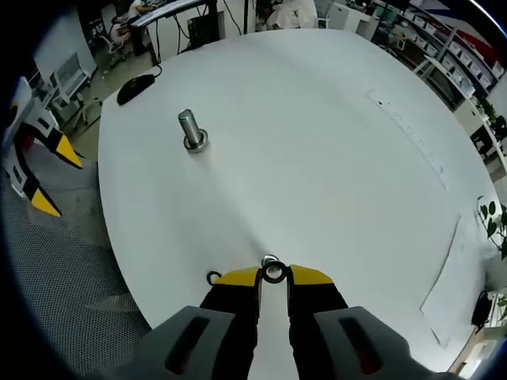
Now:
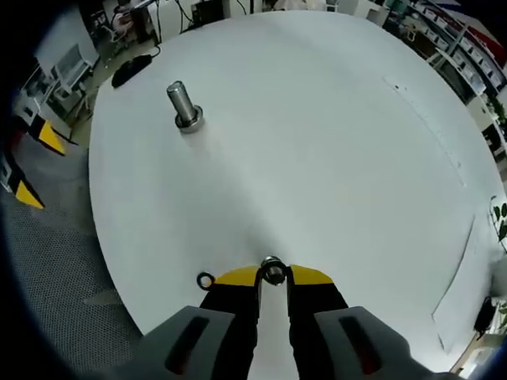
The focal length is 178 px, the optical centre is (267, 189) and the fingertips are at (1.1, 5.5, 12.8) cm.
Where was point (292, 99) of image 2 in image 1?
[283, 121]
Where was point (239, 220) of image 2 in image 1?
[241, 227]
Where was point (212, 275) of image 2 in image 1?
[220, 273]
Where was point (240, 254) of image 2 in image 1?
[243, 255]
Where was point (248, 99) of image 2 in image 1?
[245, 122]
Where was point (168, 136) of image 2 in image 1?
[174, 155]
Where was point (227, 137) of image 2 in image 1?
[229, 157]
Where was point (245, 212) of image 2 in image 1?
[246, 221]
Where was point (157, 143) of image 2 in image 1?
[166, 161]
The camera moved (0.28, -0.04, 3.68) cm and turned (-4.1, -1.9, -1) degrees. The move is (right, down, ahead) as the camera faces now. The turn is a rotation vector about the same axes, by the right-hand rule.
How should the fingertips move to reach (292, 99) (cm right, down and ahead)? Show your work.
Same point in image 1: (283, 121)
Lens distortion: small
With the camera's turn undone = (283, 121) rotated by (4.1, 1.9, 1) degrees = (291, 106)
Parallax in y = 106 - 99 = 7 px, too small to triangulate
Depth by eye ≈ 21.7 cm
Right of the camera ≈ 3.3 cm
Down from the camera ≈ -12.3 cm
From the fingertips = (right, down, depth) - fingertips = (3.3, -12.3, 21.7) - (1.1, 5.5, 12.8) = (2.2, -17.8, 8.9) cm
Would the fingertips close on that exact spot? no
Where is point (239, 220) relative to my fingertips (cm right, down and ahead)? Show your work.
Same point in image 1: (241, 227)
Lens distortion: small
With the camera's turn undone = (241, 227) rotated by (4.1, 1.9, 1) degrees = (247, 213)
Parallax in x = 247 - 239 = 8 px, too small to triangulate
Depth by eye ≈ 16.6 cm
Right of the camera = (x - centre x) × depth / focal length = (239 - 267) × 16.6 / 178 = -2.6 cm
Down from the camera = (y - centre y) × depth / focal length = (220 - 189) × 16.6 / 178 = 2.9 cm
From the fingertips = (right, down, depth) - fingertips = (-2.6, 2.9, 16.6) - (1.1, 5.5, 12.8) = (-3.7, -2.6, 3.8) cm
Would the fingertips close on that exact spot? no
